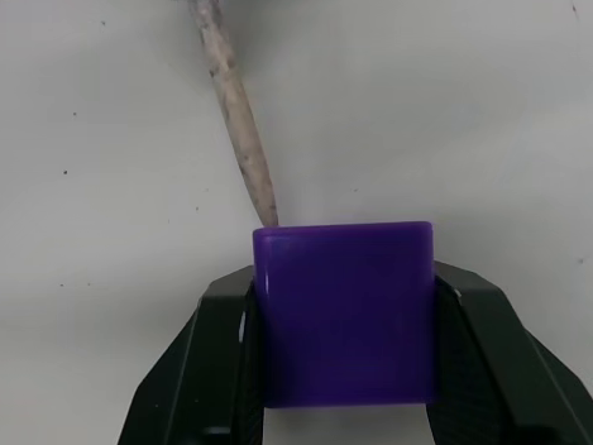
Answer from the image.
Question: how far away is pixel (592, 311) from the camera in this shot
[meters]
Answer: 0.104 meters.

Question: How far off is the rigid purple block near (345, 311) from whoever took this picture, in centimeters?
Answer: 7.9 centimeters.

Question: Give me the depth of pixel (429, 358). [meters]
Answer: 0.079 meters.

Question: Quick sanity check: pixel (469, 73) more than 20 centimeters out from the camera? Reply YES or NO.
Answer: NO.

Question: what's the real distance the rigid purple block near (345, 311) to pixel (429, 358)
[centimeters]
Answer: 1.5 centimeters.

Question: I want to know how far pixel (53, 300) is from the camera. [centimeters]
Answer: 10.5 centimeters.

